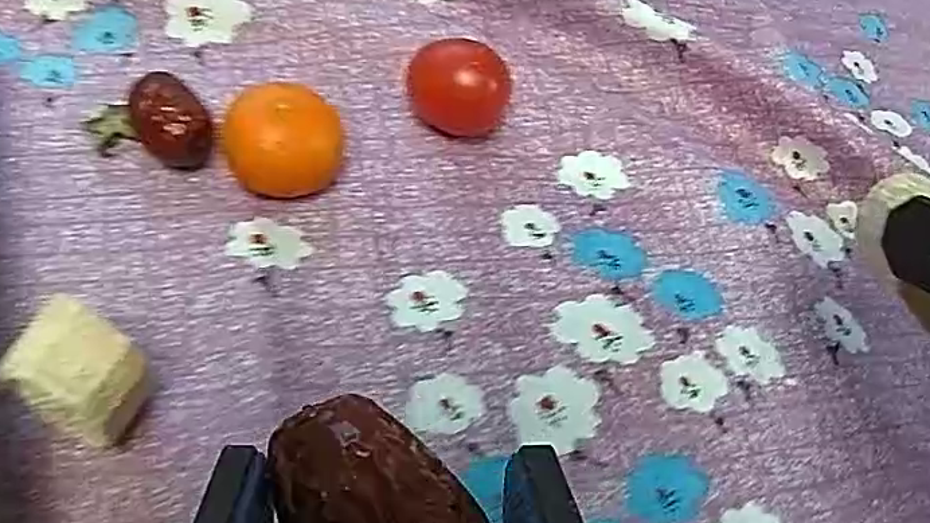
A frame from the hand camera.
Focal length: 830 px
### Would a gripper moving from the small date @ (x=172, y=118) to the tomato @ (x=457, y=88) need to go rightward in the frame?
yes

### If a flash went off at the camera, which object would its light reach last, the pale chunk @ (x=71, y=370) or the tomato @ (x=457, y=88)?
the tomato

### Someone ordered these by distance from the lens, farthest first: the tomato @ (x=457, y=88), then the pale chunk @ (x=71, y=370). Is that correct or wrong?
correct

